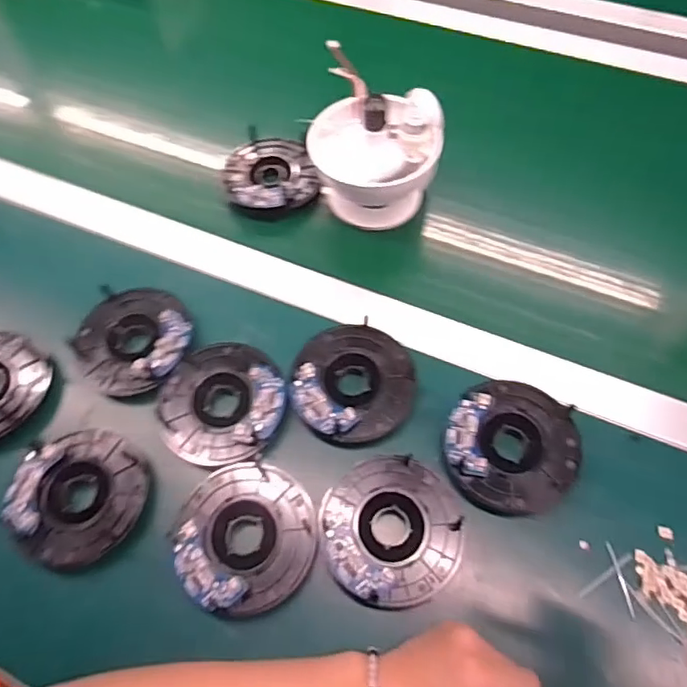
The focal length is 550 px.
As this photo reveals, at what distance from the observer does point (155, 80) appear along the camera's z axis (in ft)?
3.028

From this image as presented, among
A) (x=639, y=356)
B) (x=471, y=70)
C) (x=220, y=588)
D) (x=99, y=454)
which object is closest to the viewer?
(x=220, y=588)

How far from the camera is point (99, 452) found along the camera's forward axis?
1.423ft

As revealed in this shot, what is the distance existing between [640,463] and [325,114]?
0.406 metres

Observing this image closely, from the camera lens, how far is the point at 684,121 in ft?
2.673

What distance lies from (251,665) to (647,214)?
34.37 inches

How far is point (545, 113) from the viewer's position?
35.62 inches

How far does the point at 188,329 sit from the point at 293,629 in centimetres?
25.4

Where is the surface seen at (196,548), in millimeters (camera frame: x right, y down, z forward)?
(-105, 146, 393)

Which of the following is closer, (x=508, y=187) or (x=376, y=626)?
(x=376, y=626)

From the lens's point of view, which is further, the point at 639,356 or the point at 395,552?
the point at 639,356

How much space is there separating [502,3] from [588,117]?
22.1cm

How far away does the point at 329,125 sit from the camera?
0.521 m

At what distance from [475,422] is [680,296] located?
699mm

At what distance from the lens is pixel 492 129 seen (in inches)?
37.08

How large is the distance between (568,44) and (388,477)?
2.515 ft

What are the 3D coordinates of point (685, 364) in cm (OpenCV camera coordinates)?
(57.7, 3.5, 92.8)

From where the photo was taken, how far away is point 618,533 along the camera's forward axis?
407 millimetres

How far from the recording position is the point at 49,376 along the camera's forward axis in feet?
1.565

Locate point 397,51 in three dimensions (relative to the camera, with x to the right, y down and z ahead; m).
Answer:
(0.088, -0.474, 0.892)

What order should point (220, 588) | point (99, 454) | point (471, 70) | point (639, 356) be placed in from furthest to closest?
point (471, 70) → point (639, 356) → point (99, 454) → point (220, 588)

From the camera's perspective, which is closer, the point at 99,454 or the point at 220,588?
the point at 220,588

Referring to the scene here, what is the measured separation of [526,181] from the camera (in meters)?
0.966
